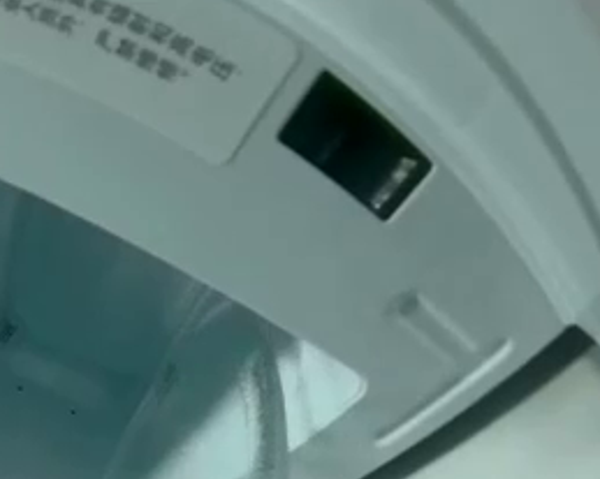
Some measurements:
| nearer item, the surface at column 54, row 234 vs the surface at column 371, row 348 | The surface at column 371, row 348. |
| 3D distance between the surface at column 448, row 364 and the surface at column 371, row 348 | 2.1 centimetres. |
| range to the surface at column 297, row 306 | 7.0 centimetres. |
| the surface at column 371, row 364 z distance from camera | 7.7 centimetres. |
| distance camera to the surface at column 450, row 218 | 6.6 centimetres. |
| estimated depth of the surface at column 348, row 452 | 8.9 centimetres. |
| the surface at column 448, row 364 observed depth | 8.0 centimetres. |
